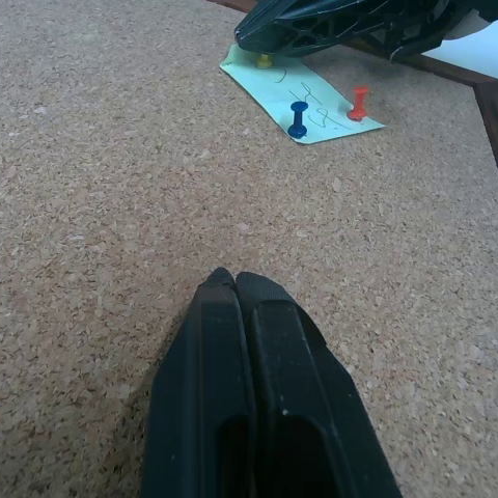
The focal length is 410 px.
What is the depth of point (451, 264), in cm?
13.2
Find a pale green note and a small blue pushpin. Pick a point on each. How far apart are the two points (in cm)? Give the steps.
Pale green note: pixel (287, 82), depth ≈ 19.4 cm
Small blue pushpin: pixel (297, 130), depth ≈ 16.3 cm
Offset across the image ≈ 3.2 cm
Depth offset = 19.4 - 16.3 = 3.1 cm
Straight-line distance = √(offset across the image² + depth offset²) = √(3.2² + 3.1²) = 4.5 cm
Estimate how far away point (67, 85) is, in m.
0.158
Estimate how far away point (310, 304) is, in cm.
11.1
